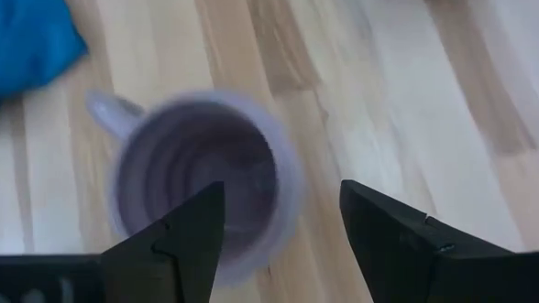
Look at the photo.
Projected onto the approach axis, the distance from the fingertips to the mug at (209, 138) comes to 70 mm.
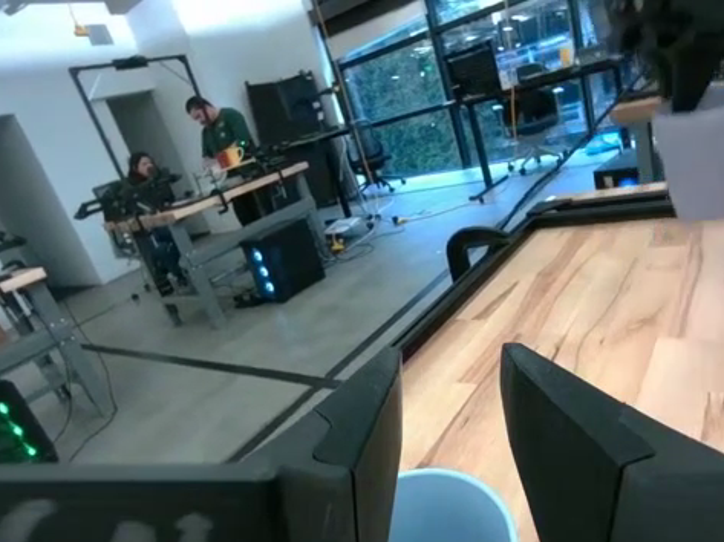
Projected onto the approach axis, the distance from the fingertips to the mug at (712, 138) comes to 321 mm.
